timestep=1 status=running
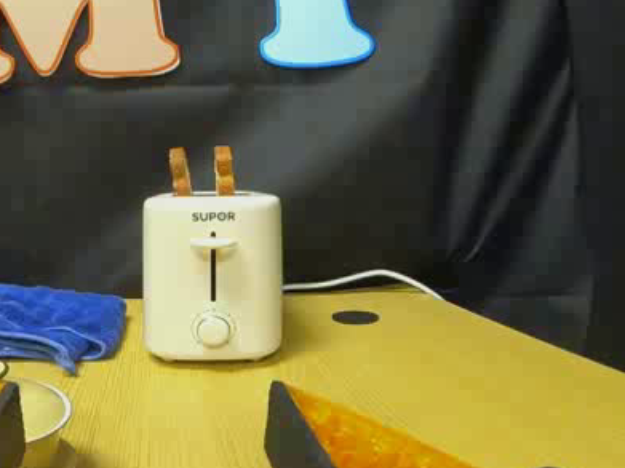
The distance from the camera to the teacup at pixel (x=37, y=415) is 22.0 cm.
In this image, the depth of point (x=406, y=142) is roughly 80.8 cm.
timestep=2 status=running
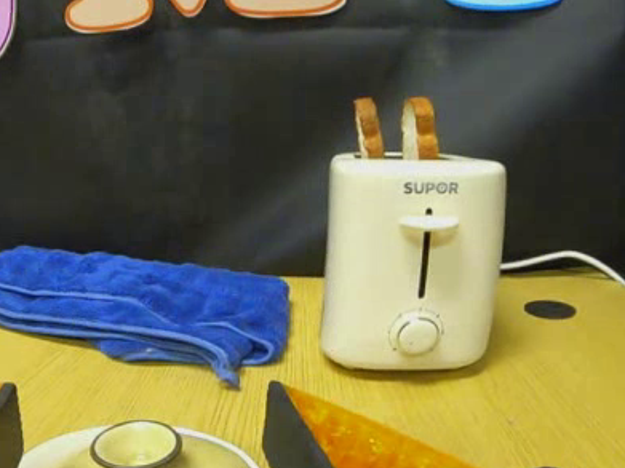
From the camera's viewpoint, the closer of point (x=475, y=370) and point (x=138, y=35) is point (x=475, y=370).
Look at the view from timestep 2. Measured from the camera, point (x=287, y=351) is 43.3 cm away.
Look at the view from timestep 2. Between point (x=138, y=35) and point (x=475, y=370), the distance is 60.9 cm.
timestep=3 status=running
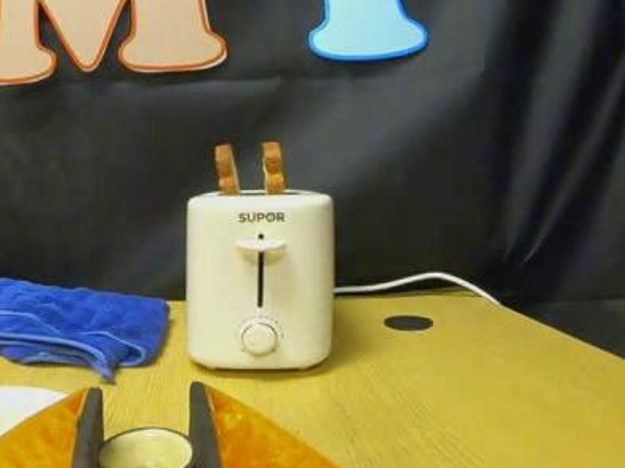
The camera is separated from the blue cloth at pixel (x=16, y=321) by 44.4 cm.
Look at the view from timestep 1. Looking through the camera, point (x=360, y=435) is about 12.6 cm away.
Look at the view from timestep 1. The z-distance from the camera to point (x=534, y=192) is 89.3 cm.
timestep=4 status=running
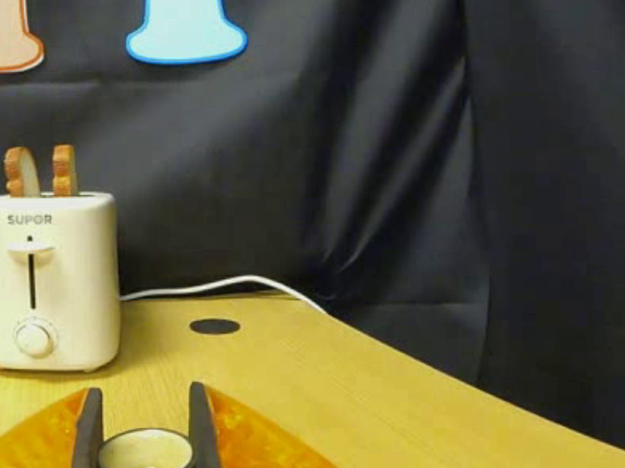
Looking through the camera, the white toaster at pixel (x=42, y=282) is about 38.4 cm away.
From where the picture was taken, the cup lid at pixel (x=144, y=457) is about 11.5 cm away.
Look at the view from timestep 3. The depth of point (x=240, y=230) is 43.2 cm.
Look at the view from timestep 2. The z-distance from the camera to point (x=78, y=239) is 72.5 cm.
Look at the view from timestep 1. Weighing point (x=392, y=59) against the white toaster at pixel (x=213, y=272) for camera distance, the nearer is the white toaster at pixel (x=213, y=272).
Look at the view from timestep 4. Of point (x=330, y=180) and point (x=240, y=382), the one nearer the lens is point (x=240, y=382).
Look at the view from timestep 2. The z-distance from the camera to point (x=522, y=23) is 61.7 cm.
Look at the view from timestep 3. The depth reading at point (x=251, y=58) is 72.0 cm.
